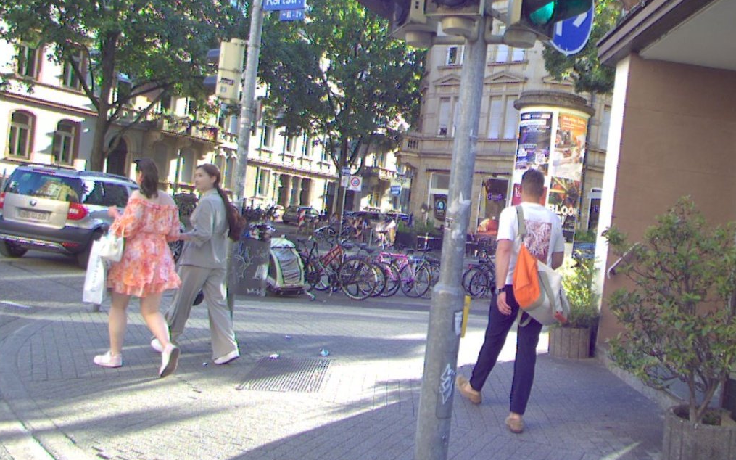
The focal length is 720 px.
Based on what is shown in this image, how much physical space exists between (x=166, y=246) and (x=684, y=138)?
17.0ft

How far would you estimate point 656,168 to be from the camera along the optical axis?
722 cm

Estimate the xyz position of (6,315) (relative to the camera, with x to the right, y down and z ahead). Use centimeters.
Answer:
(-387, 90, 834)

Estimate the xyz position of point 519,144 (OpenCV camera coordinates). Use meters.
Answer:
(7.21, -3.93, 33.34)

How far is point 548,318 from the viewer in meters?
4.70

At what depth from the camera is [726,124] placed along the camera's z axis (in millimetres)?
7163

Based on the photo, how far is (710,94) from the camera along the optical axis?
23.6ft

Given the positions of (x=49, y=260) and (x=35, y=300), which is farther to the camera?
(x=49, y=260)

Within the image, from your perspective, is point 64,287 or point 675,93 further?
point 64,287

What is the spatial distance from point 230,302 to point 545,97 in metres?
9.07

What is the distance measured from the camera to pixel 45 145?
38720 millimetres

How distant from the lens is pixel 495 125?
34.8m

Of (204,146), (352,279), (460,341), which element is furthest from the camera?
(204,146)

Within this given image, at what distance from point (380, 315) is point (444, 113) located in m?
28.0

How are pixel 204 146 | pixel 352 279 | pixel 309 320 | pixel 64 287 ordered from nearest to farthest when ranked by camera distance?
pixel 309 320 < pixel 64 287 < pixel 352 279 < pixel 204 146

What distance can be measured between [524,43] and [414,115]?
4342 centimetres

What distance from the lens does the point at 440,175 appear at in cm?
3740

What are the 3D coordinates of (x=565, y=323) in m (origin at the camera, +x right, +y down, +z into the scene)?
(1.33, 0.60, 4.65)

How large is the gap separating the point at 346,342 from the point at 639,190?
352cm

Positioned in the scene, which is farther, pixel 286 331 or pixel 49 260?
pixel 49 260

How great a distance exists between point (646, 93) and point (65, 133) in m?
38.1

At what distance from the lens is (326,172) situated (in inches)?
2355

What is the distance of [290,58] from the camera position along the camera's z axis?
32.7 metres
